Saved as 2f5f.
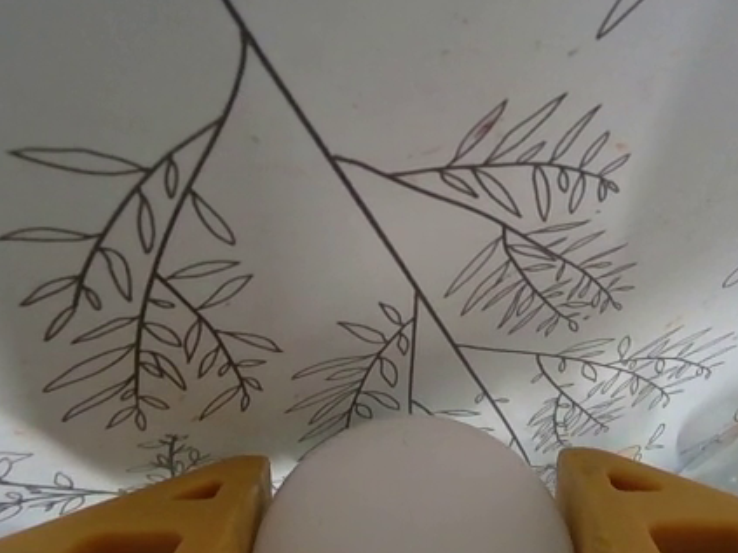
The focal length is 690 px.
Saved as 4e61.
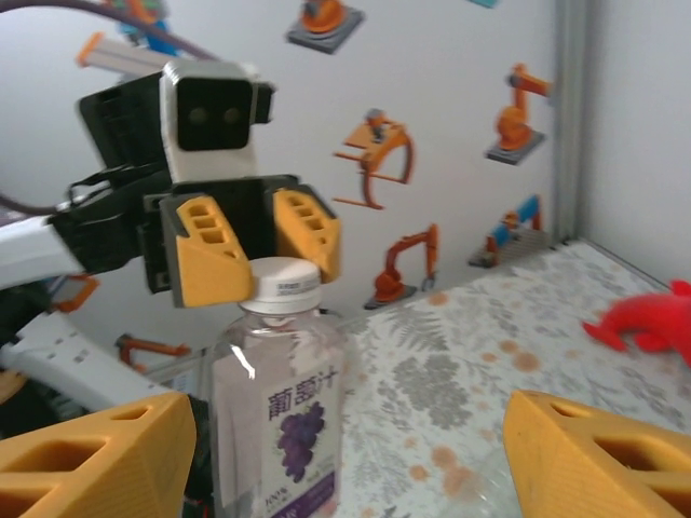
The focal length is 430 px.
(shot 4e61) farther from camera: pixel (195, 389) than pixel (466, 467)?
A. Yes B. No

A

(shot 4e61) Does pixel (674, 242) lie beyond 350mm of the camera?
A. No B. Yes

B

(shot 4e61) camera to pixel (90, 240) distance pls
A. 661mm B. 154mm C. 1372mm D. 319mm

D

